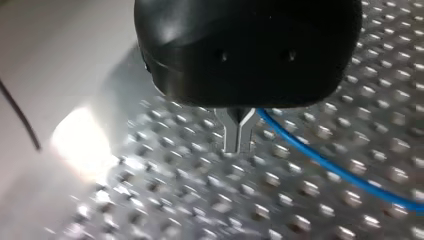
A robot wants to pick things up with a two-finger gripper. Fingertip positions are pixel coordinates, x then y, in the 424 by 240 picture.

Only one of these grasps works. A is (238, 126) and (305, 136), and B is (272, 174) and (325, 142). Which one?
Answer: A

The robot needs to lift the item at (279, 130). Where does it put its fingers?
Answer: [[247, 115], [357, 178]]

